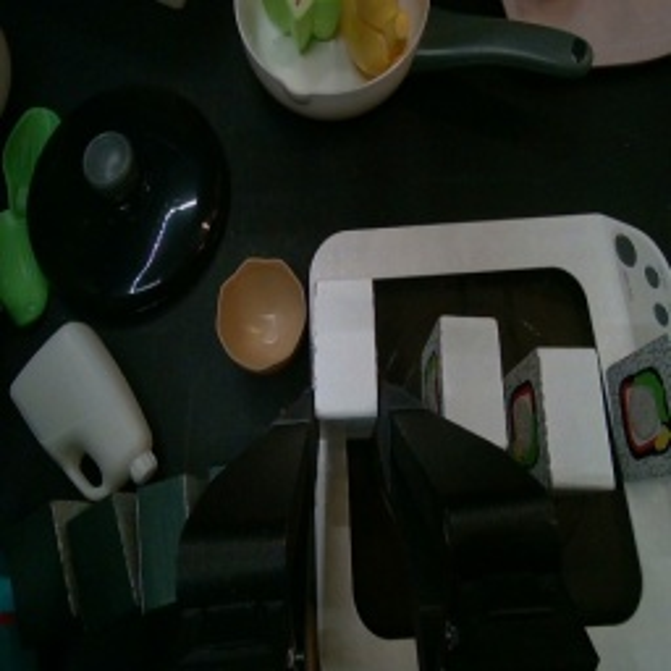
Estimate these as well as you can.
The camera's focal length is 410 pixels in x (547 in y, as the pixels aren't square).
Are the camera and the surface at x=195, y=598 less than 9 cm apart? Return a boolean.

True

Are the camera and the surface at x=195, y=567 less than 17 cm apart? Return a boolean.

True

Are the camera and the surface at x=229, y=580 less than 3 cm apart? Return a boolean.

False

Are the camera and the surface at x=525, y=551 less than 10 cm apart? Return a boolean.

True

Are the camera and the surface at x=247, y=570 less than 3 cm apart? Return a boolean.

False

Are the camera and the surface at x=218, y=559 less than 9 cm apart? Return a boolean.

True

